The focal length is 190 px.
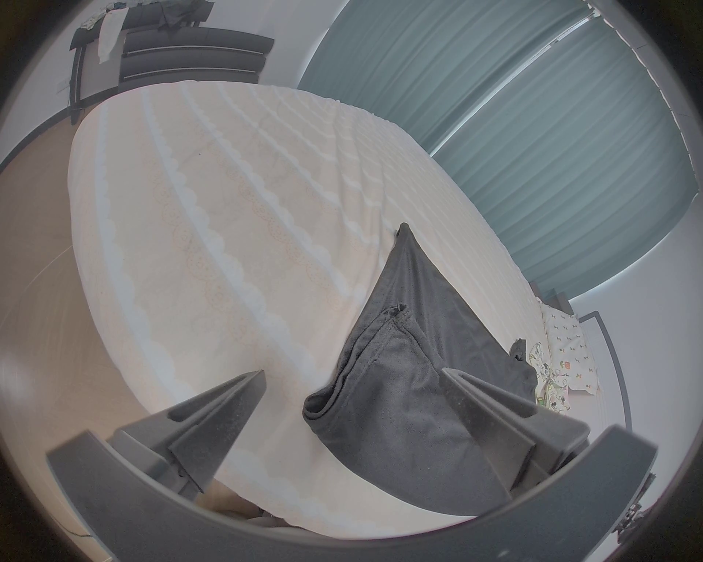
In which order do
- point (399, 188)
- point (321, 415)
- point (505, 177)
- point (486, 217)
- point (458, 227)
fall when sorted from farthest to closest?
point (486, 217), point (505, 177), point (458, 227), point (399, 188), point (321, 415)

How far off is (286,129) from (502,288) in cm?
74.5

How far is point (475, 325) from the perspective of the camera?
28.4 centimetres

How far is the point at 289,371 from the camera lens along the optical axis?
4.78 inches

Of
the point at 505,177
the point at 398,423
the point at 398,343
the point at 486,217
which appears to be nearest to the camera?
the point at 398,423

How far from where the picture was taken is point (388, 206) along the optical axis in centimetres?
31.1

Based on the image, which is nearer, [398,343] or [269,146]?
[398,343]

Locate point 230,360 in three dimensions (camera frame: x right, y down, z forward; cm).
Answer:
(-7.7, 5.1, 10.5)

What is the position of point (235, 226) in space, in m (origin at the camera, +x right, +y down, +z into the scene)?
(-0.100, -0.048, 0.147)

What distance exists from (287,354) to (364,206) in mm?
223

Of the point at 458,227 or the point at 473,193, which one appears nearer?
the point at 458,227

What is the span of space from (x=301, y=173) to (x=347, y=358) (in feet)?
0.76

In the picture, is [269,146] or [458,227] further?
[458,227]

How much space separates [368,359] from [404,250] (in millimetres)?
161

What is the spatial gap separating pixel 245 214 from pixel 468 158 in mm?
1621

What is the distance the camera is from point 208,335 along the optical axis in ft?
0.34

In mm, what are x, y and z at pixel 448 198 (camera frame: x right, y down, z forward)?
(370, -309, 632)

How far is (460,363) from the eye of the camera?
0.723 feet

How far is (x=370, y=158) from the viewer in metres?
0.38

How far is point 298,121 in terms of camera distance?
312 millimetres

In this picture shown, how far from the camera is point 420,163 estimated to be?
687 millimetres

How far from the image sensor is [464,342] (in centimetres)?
24.5

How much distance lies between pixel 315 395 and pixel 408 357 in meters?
0.10
